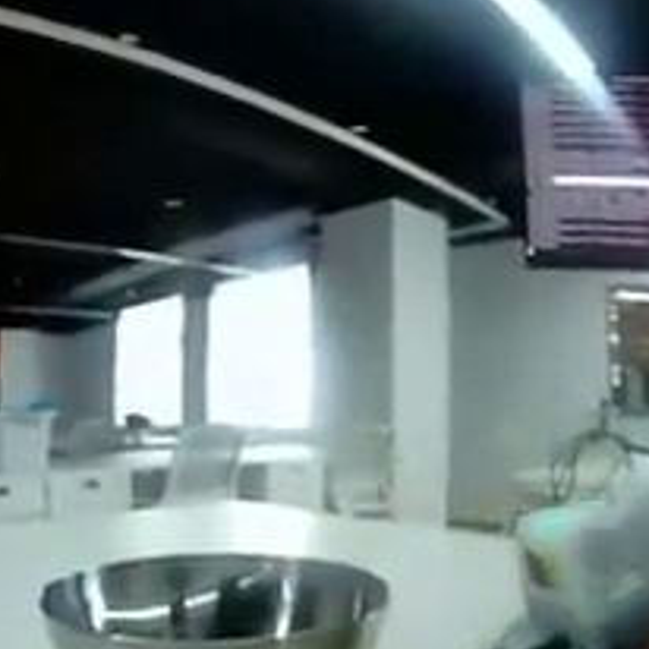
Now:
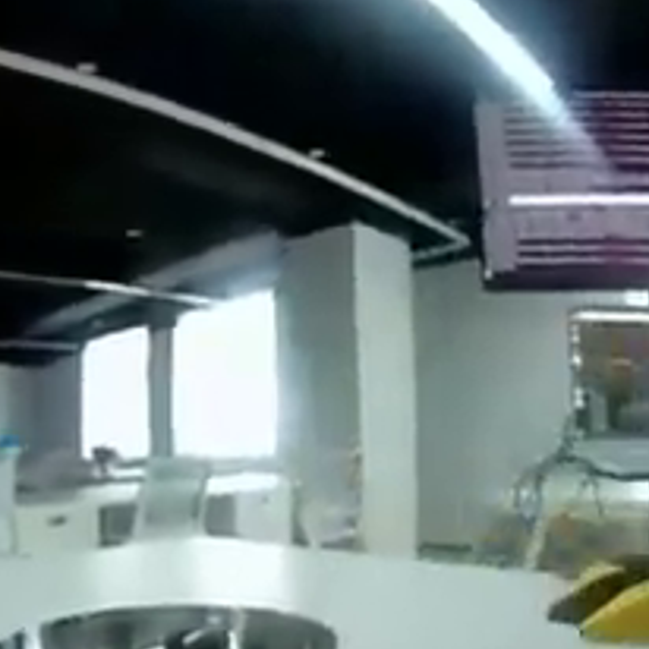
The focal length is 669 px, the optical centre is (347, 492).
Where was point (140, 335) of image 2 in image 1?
[174, 305]
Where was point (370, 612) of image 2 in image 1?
[406, 574]
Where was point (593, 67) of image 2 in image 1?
[635, 53]
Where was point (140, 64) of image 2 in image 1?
[183, 37]
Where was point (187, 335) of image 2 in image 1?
[223, 306]
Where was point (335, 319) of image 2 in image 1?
[371, 294]
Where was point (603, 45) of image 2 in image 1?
[644, 32]
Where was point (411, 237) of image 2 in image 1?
[449, 215]
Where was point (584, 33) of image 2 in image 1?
[626, 19]
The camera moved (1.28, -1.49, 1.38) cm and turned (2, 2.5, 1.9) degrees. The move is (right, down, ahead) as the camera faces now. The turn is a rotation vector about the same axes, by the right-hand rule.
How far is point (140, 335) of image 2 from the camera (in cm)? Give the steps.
Match in image 1: (174, 305)
Lens distortion: too large to triangulate
Estimated depth ≈ 552.6 cm
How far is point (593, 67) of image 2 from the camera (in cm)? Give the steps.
Match in image 1: (635, 53)
Lens distortion: too large to triangulate
Estimated depth ≈ 254.0 cm
